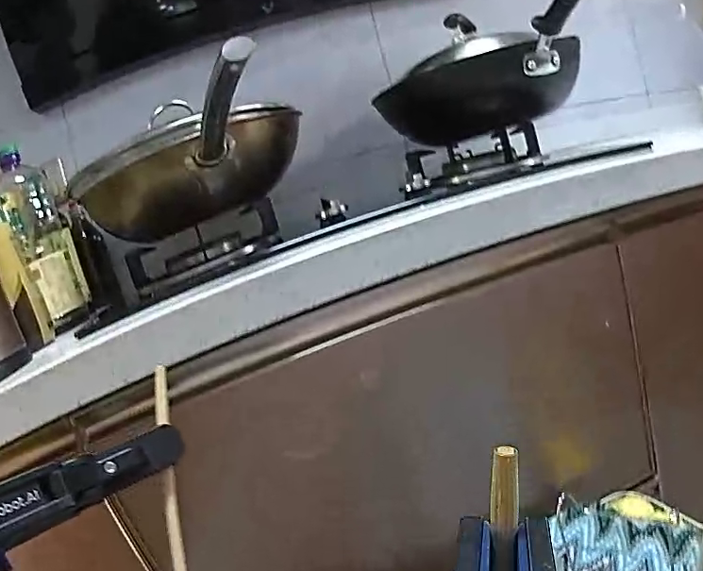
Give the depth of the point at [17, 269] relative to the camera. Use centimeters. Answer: 65.2 cm.
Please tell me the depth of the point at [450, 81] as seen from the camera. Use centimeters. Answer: 72.8 cm.
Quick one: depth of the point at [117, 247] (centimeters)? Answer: 98.0 cm.
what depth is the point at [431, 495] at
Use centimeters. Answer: 55.9 cm.
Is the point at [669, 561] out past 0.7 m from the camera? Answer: Nope.
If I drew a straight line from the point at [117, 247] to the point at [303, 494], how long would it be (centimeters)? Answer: 64.3 cm.
